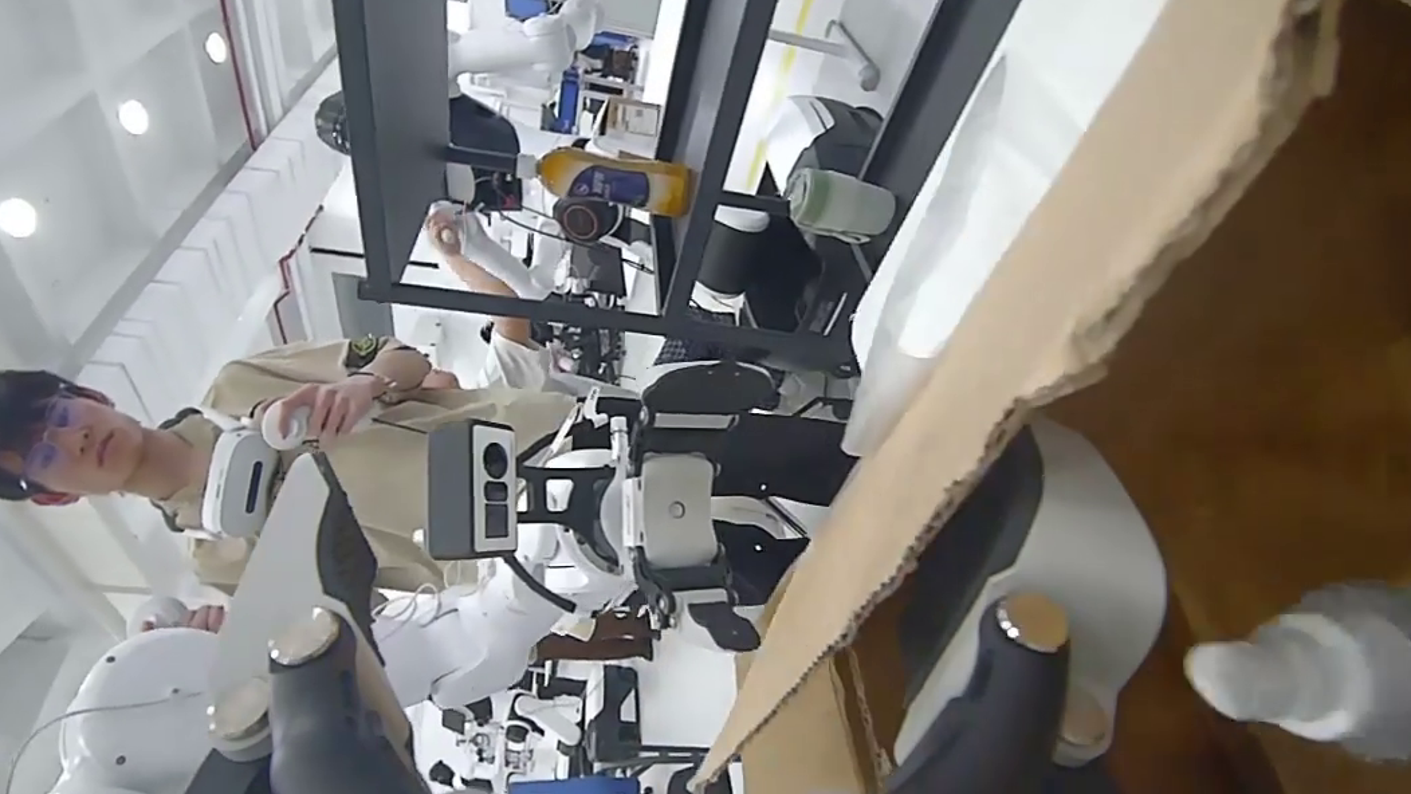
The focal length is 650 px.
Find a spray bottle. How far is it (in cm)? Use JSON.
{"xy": [1358, 688], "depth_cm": 11.7}
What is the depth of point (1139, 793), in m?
0.220
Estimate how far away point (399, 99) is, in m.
0.619
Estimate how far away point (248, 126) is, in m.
5.365
